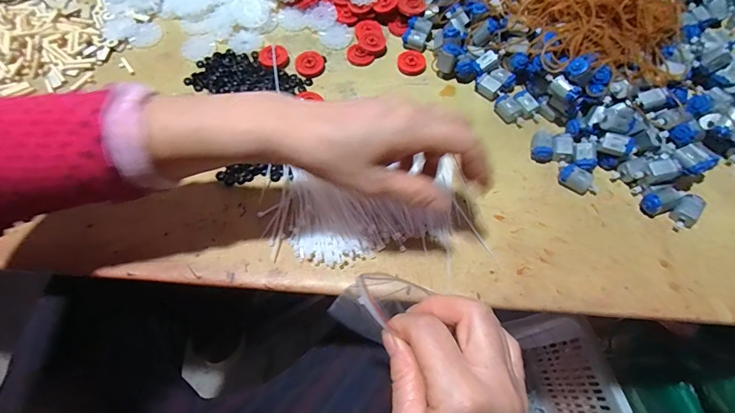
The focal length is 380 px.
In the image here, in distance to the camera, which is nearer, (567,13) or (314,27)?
(567,13)

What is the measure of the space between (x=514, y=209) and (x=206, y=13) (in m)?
0.428

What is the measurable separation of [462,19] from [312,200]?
275mm

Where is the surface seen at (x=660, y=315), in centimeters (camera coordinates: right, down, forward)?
(23.8, 8.9, 30.9)

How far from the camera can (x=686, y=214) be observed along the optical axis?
339 millimetres

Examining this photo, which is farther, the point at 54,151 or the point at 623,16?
the point at 623,16

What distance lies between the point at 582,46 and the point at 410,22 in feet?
0.617

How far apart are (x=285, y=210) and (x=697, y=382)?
628 millimetres

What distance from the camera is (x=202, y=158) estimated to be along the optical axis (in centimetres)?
24.4

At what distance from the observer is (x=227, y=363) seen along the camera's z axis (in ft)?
2.716

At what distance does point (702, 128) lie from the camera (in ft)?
1.210

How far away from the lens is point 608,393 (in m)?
0.676

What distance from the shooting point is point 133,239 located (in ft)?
1.143

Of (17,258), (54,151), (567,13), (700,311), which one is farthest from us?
(567,13)

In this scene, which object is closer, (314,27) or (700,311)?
(700,311)

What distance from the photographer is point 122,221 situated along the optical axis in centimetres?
36.0

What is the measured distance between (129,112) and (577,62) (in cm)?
36.7

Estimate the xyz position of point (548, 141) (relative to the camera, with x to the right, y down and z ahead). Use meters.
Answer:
(0.178, -0.064, 0.374)

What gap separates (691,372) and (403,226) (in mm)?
530

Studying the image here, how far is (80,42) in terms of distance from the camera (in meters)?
0.448

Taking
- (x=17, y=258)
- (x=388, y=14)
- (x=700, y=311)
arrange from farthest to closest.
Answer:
1. (x=388, y=14)
2. (x=17, y=258)
3. (x=700, y=311)

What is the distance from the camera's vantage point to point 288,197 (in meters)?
0.362

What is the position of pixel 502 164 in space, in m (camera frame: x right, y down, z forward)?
(0.135, -0.042, 0.378)
